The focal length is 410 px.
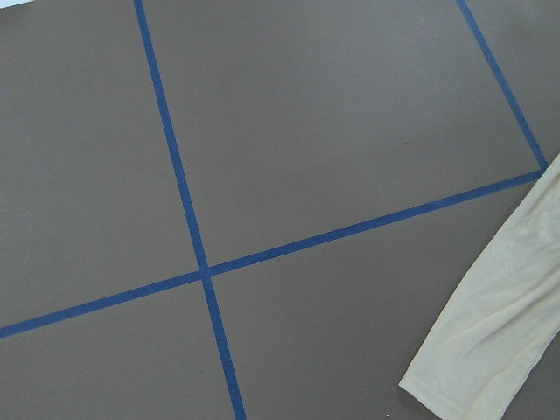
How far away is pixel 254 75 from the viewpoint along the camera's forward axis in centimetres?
48.9

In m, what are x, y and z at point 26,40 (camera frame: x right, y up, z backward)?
(-0.312, 0.211, -0.497)

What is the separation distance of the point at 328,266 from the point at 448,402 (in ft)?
0.566

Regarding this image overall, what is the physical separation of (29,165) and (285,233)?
0.969 feet

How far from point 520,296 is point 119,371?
412 mm

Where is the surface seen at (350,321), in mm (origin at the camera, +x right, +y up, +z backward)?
(71, -111, -414)

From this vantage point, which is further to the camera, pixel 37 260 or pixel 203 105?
pixel 203 105

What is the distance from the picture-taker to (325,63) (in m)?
0.496

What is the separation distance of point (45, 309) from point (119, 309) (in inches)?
2.96

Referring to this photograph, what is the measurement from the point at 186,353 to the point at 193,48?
0.354 meters

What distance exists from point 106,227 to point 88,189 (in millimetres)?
49

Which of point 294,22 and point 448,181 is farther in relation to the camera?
point 294,22

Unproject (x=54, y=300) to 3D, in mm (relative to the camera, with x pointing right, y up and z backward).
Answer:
(-230, -90, -413)

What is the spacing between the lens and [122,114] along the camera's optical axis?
1.548 feet

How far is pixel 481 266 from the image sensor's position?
1.410 ft

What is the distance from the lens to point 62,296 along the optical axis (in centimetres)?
41.5

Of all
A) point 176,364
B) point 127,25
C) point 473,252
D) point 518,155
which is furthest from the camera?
point 127,25

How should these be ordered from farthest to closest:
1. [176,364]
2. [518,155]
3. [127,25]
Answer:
[127,25] > [518,155] > [176,364]

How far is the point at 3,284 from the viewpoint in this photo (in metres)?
0.416

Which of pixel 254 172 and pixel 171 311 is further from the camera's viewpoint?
pixel 254 172

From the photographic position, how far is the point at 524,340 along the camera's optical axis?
1.340ft

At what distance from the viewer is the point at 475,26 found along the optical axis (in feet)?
1.689

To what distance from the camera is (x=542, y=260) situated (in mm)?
432
